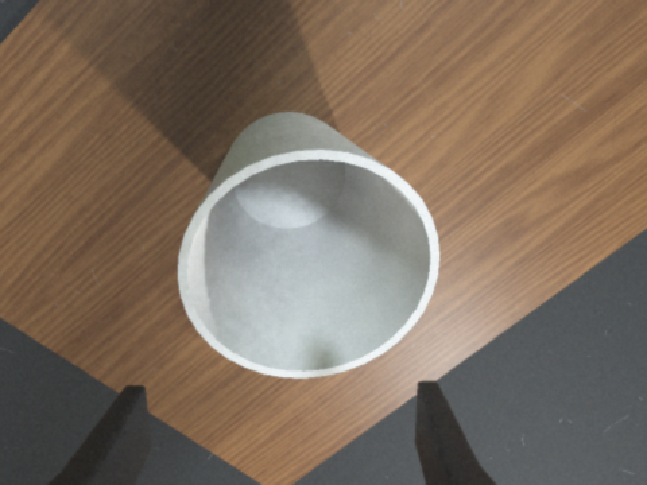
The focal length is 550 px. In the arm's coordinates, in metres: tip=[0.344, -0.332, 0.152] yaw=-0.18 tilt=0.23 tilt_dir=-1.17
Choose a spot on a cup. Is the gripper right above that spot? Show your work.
Cup: at (306, 252)
Where the gripper would land: (259, 184)
Error right in the image ≈ 0.019 m
Error up in the image ≈ -0.027 m
Image right, in the arm's axes = (cos(yaw), sin(yaw)) = (cos(-0.18), sin(-0.18)) = (0.984, -0.179)
Image up, in the arm's axes = (-sin(yaw), cos(yaw)) = (0.179, 0.984)
Move = error right · image right + error up · image up = 0.019 · (0.984, -0.179) + (-0.027) · (0.179, 0.984) = (0.014, -0.030) m
Target = tip + move = (0.344, -0.332) + (0.014, -0.030) = (0.358, -0.362) m
Distance to move = √(0.014² + (-0.030)²) = 0.033 m
Lined up (within 0.02 m)? 0.033 ≥ 0.02, so no
